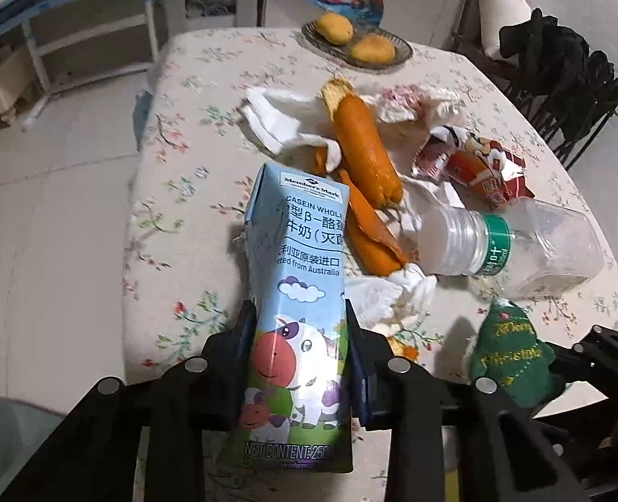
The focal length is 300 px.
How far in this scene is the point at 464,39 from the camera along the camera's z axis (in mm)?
968

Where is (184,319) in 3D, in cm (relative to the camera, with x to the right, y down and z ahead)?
(-6.3, 3.6, 14.0)

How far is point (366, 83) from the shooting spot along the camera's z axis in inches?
11.22

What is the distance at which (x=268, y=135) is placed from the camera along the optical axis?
8.17 inches

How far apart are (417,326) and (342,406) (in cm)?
9.3

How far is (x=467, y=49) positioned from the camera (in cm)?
97.6

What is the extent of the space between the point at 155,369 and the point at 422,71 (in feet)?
1.43

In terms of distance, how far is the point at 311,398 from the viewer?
0.267 feet

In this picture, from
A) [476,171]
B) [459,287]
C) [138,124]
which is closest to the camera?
[459,287]

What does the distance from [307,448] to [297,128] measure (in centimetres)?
21.0

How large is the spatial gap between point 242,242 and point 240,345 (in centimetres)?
8.9

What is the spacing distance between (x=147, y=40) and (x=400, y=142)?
133.8 centimetres

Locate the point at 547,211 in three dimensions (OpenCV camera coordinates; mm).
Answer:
(160, -23, 150)

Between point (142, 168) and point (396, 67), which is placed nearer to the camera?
point (142, 168)

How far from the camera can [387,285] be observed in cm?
14.2

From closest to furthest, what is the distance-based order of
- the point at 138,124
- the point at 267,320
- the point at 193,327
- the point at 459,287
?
the point at 267,320 < the point at 193,327 < the point at 459,287 < the point at 138,124

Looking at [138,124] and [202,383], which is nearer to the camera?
[202,383]

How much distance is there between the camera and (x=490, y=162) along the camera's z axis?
0.16m

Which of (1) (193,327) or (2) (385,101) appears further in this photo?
(2) (385,101)

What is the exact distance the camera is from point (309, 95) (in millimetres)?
255

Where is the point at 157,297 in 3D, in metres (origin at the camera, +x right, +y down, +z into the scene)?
(-0.080, 0.026, 0.142)

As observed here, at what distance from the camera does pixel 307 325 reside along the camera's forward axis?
0.305ft

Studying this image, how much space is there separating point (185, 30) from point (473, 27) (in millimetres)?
1263
